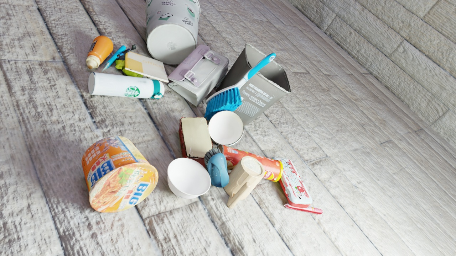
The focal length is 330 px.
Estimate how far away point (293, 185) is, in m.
1.04
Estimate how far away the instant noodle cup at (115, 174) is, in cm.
72.5
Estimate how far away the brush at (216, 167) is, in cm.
88.2
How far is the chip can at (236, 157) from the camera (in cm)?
101.7
